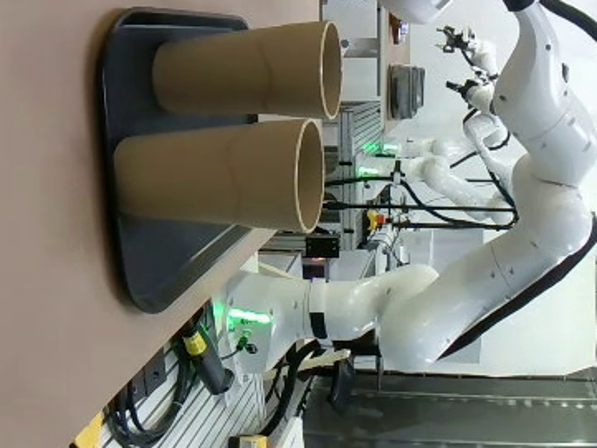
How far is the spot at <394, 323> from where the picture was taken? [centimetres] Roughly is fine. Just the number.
96
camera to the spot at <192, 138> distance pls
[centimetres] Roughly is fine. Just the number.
44
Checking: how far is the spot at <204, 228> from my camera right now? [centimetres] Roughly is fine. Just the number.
67
